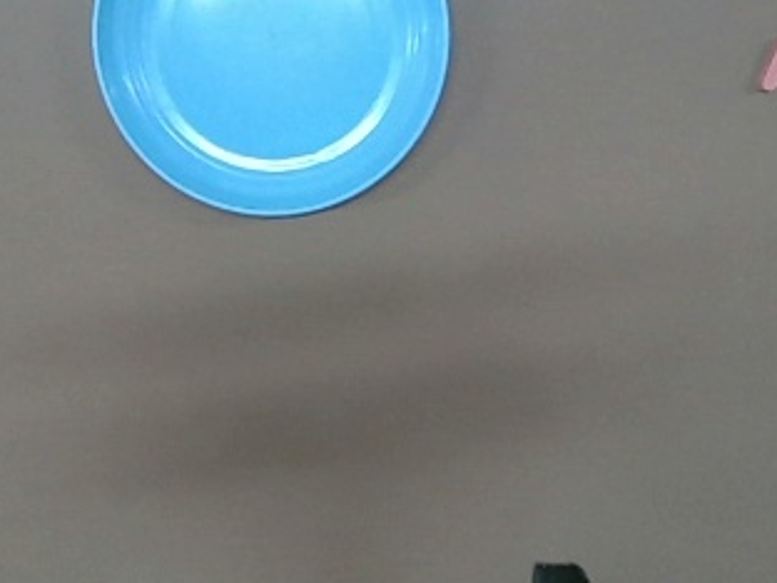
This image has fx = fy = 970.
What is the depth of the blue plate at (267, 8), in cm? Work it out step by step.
Real span ≈ 19.5 cm
Edge pixels: (95, 34), (447, 34)
Apparent span = 447 − 95 = 352 px
Distance = focal length × real span / apparent span = 970 × 19.5 / 352 = 53.7 cm
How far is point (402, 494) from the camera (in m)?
0.612
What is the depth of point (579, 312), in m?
0.587
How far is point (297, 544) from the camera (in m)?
0.620
